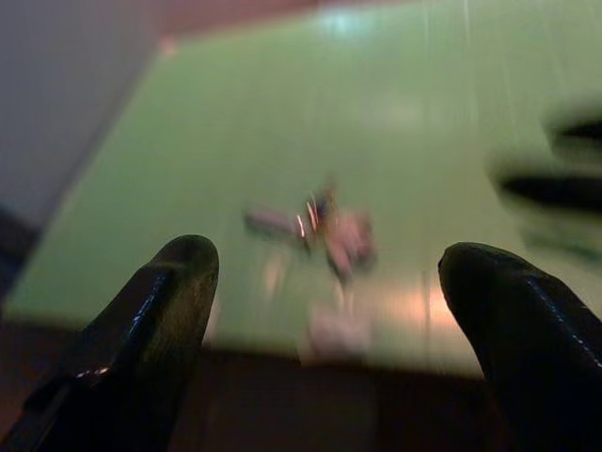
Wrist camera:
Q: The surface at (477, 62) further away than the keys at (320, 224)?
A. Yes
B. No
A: A.
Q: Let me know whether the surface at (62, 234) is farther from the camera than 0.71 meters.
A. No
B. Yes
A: A.
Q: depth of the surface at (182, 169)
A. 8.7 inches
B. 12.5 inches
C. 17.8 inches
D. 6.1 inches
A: C.
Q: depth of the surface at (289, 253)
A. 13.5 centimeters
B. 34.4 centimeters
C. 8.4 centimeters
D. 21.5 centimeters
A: B.
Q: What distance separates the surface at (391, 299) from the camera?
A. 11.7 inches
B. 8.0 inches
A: A.
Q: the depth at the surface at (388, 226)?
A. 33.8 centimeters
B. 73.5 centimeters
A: A.
